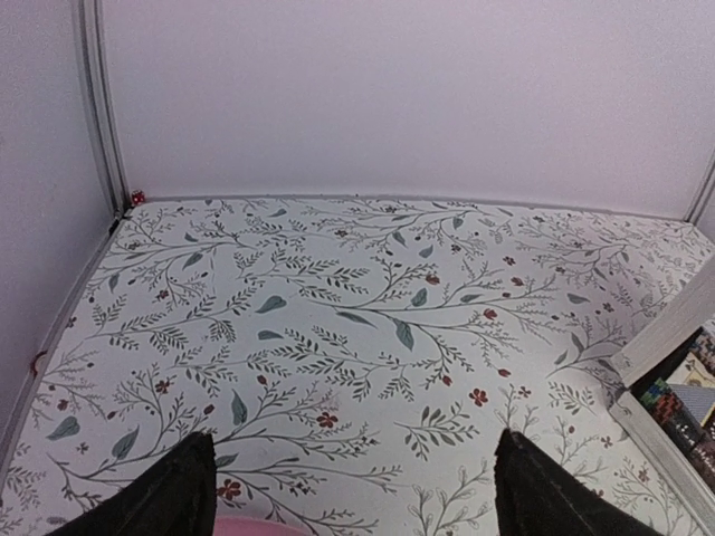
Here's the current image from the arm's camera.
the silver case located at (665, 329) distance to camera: 22.4 cm
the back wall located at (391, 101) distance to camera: 48.9 cm
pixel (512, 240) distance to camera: 48.9 cm
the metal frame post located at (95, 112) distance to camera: 41.8 cm
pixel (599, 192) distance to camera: 61.3 cm
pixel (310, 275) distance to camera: 40.4 cm
